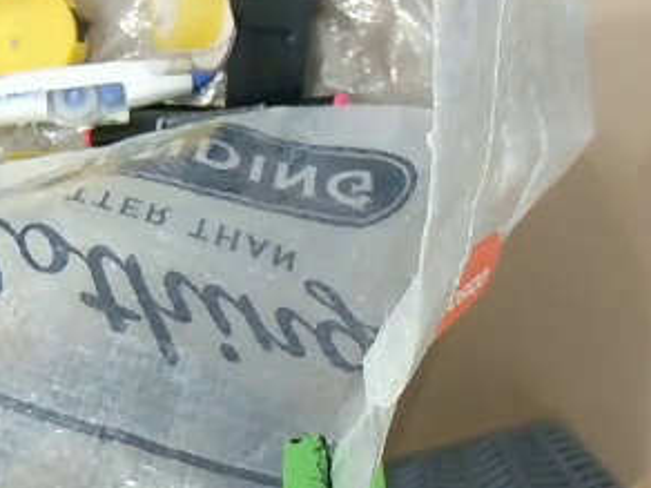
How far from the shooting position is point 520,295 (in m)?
0.369

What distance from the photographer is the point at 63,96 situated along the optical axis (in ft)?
1.079

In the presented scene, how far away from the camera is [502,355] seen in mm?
373

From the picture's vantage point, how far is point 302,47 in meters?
0.319

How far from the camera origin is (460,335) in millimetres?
373

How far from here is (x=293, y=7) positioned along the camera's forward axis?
0.315 meters

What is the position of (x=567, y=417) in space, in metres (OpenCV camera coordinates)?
(0.118, 0.082, 0.373)

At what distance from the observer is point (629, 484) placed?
0.374 meters

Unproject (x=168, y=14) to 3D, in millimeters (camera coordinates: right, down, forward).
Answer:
(-62, -94, 316)

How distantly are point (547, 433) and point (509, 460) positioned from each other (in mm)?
35

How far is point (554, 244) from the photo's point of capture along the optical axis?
14.43 inches

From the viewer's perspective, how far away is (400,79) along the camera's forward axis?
14.13 inches

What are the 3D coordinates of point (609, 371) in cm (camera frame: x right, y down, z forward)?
(13.7, 5.9, 37.0)

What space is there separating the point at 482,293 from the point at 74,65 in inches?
8.24
